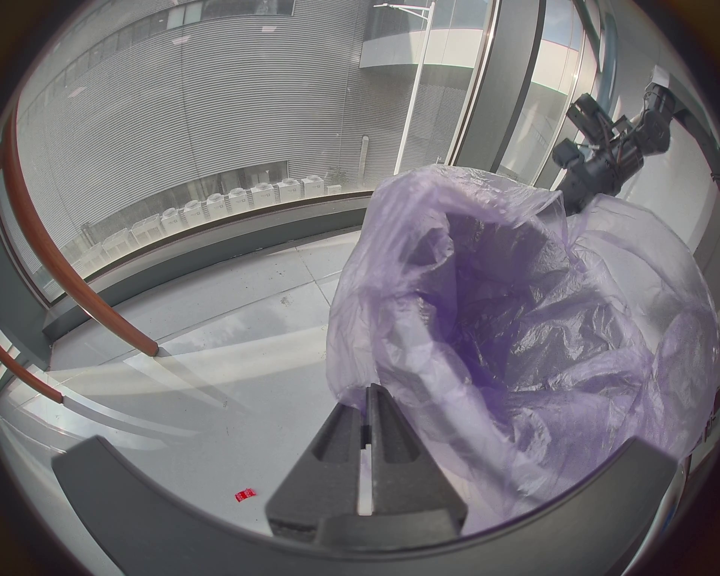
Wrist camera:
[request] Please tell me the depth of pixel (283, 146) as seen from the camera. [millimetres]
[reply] 340
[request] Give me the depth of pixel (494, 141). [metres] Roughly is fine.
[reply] 0.46
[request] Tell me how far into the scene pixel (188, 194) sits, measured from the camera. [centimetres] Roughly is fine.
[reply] 29
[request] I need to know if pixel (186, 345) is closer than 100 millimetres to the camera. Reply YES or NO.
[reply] NO
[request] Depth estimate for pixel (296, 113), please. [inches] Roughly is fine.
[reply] 12
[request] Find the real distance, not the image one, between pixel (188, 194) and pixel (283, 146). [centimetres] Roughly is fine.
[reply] 22
